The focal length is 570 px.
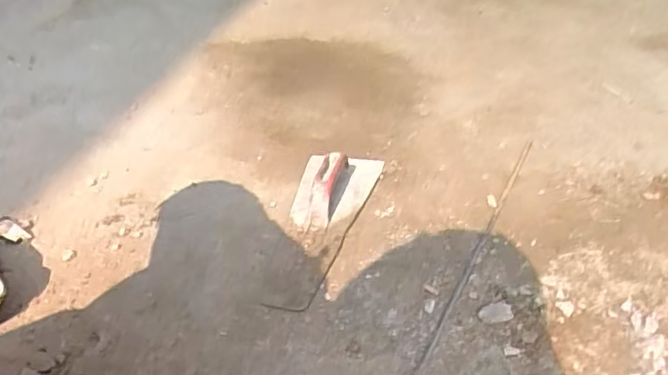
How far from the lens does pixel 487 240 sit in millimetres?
680

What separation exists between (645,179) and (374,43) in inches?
23.27

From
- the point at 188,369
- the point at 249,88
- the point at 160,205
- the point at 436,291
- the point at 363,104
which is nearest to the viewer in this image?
the point at 188,369

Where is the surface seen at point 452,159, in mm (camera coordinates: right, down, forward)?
(172, -41, 819)

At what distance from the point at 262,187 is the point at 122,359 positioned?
0.31 meters

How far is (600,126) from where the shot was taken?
0.87 meters

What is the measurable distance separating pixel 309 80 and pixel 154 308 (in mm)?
553

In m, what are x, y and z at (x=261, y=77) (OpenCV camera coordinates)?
(-0.139, -0.212, 1.092)

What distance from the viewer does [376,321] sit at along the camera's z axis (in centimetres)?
59.3

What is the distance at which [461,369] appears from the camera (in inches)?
21.29

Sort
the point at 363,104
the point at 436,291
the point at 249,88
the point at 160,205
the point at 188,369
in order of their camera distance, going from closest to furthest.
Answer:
the point at 188,369 → the point at 436,291 → the point at 160,205 → the point at 363,104 → the point at 249,88

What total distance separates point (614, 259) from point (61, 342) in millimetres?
607

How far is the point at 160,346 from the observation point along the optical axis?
0.58m

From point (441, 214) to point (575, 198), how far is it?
17.9 centimetres

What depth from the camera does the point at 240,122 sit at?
0.94 metres

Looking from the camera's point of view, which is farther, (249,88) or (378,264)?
(249,88)

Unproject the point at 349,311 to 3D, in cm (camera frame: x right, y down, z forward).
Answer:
(1.6, 13.2, 60.5)

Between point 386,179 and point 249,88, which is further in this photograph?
point 249,88

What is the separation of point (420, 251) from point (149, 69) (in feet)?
2.52

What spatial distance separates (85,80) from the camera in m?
1.14

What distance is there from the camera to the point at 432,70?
3.419 ft

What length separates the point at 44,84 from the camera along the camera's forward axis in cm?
109.6

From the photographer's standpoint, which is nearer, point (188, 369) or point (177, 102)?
point (188, 369)
